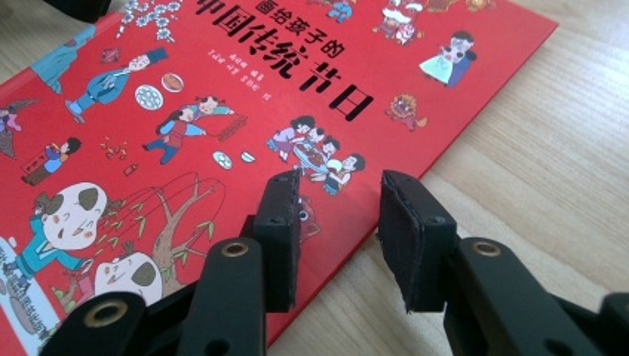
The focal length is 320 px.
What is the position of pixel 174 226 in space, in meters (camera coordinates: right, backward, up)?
(-0.043, -0.099, -0.015)

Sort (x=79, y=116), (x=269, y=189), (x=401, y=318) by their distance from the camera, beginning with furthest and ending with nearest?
1. (x=79, y=116)
2. (x=401, y=318)
3. (x=269, y=189)

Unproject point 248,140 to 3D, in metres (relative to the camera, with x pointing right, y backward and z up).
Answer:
(-0.023, -0.116, 0.013)

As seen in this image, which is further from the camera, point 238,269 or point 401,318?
point 401,318

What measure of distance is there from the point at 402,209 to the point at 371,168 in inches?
1.23

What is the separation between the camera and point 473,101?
120 millimetres

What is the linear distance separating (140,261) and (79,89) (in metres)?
0.090

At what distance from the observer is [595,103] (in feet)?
0.435

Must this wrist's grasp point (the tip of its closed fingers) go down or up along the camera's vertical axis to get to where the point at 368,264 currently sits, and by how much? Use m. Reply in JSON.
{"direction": "down", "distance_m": 0.024}

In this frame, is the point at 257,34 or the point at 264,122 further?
the point at 257,34

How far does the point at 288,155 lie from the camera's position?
111 millimetres

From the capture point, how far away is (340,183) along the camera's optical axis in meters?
0.103

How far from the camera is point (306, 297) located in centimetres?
10.0

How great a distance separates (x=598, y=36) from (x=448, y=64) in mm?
80

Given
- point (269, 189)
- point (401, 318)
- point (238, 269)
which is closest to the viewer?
point (238, 269)

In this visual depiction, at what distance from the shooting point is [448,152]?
0.122 meters

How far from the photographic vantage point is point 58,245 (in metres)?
0.098

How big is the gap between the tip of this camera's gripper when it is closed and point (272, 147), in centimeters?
2.9

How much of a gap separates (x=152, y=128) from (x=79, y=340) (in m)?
0.089

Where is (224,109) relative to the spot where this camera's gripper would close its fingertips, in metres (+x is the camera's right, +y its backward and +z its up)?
(-0.043, -0.012, 0.033)

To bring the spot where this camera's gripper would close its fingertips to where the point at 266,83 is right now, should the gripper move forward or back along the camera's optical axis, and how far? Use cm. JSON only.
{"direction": "forward", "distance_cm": 1.9}

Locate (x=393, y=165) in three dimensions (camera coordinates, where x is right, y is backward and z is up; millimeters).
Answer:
(26, -106, 4)

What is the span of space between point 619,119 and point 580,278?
70mm

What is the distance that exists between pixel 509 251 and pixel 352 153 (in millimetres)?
57

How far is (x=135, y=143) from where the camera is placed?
117 millimetres

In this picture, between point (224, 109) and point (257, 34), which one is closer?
point (224, 109)

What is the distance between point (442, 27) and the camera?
0.141 m
